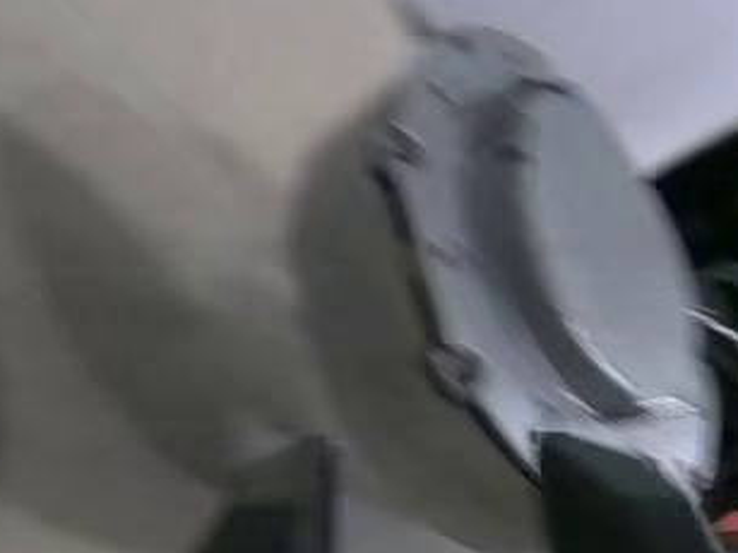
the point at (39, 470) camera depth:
158 mm
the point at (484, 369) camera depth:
120 mm
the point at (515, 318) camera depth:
135 mm
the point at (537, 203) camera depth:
145 mm
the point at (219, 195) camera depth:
280 mm
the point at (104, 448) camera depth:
174 mm
